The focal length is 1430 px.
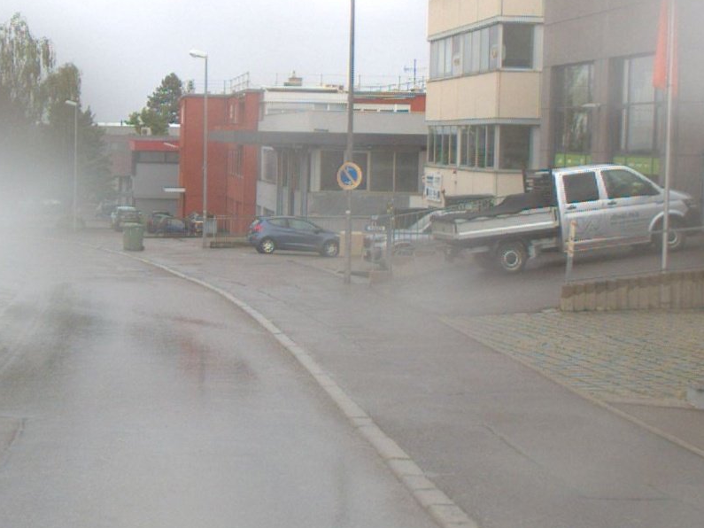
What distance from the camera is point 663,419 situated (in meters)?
11.1

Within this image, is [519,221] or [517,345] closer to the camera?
[517,345]

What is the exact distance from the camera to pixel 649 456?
9.67m

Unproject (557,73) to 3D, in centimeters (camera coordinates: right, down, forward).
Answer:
(603, -539, 4336)

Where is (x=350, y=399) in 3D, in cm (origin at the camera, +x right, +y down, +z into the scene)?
(-2, 112, 1251)

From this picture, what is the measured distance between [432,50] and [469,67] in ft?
20.6

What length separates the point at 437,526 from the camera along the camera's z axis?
770cm

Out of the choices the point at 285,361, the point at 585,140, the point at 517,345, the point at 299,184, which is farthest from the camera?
the point at 299,184

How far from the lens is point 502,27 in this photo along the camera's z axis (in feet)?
161

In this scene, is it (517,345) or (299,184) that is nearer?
(517,345)

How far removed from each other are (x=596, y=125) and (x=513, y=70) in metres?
9.73

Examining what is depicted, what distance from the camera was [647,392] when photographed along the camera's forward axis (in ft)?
41.7

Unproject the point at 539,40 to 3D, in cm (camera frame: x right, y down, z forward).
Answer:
(629, -720, 4932)

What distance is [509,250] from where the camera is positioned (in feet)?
100

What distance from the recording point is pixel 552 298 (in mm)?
24421

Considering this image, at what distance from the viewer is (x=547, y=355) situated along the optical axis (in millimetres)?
16153

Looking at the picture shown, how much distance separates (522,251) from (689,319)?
358 inches

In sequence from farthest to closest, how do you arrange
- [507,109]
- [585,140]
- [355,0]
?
[507,109], [585,140], [355,0]

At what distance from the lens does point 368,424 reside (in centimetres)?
1119

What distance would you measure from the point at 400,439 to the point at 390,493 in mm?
1701

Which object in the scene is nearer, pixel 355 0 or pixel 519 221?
pixel 519 221

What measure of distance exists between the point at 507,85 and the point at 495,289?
22.9 metres

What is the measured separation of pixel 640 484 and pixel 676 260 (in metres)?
20.7
